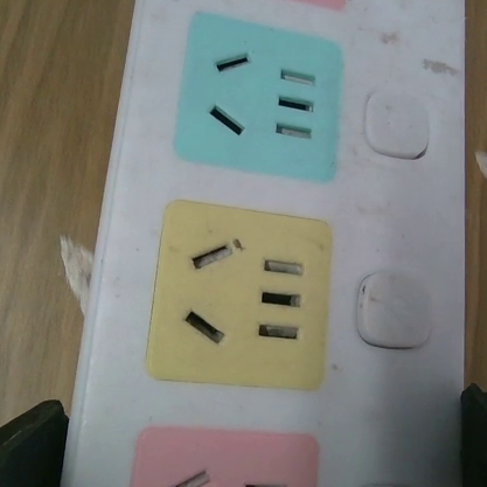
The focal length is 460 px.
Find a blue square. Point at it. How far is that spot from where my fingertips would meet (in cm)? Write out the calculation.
Where the fingertips would meet: at (265, 424), depth ≈ 9.6 cm
Blue square: at (259, 87), depth ≈ 9.6 cm
Forward = object depth − fingertip depth = 9.6 − 9.6 = 0.0 cm
Right of the fingertips ≈ -0.1 cm
Down from the fingertips ≈ -7.1 cm
Distance = √(forward² + right² + down²) = √(0.0² + (-0.1)² + (-7.1)²) = 7.1 cm
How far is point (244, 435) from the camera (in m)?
0.084
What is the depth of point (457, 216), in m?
0.101
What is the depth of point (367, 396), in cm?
8.9
